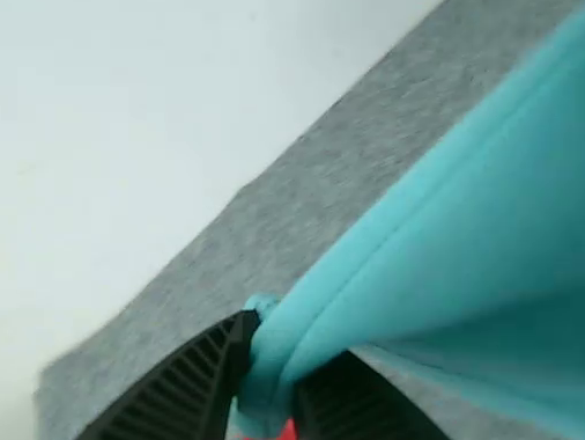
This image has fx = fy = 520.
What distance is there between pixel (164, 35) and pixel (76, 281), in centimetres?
~27.2 cm
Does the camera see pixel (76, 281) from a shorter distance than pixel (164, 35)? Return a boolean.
False
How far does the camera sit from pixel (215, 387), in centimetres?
Somewhere near 10.2 cm.
